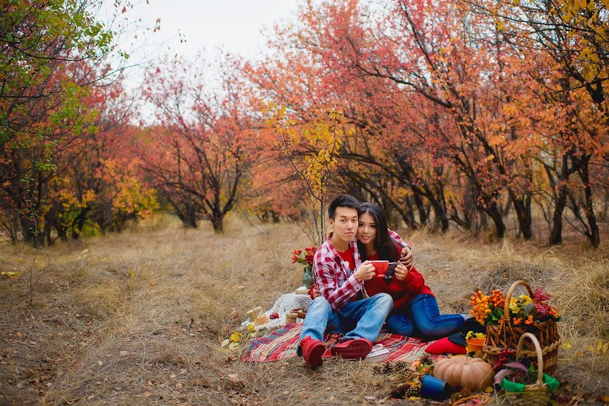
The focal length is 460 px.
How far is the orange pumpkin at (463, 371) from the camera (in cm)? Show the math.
Opposite edges: (433, 368), (493, 377)
Real size: about 36.8 cm
Apparent size = sqrt((493 - 433)^2 + (377 - 368)^2) = 61 px
Distance from the camera = focal length * real size / apparent size = 460 * 36.8 / 61 = 277.5 cm
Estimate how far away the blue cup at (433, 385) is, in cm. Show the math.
Opposite edges: (420, 387), (448, 387)
Real size: about 16.9 cm
Apparent size = 448 - 420 = 28 px
Distance from the camera = focal length * real size / apparent size = 460 * 16.9 / 28 = 277.6 cm
